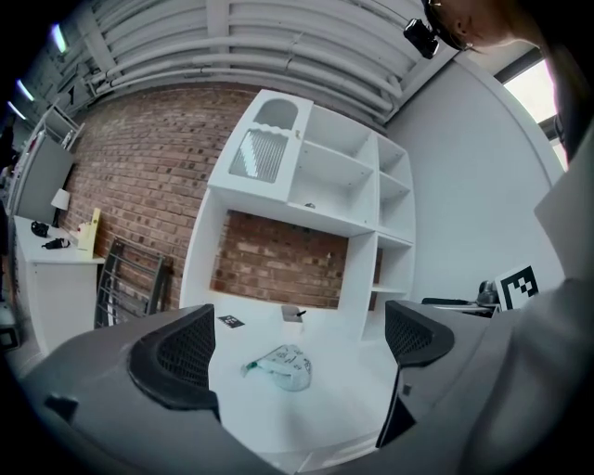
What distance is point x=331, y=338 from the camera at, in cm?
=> about 53.0cm
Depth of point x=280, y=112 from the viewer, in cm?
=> about 54.8cm
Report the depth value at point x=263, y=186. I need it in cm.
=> about 47.3cm
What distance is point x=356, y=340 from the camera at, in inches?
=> about 19.6in
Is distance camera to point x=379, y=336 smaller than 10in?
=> no
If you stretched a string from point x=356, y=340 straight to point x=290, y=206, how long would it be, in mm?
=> about 622mm
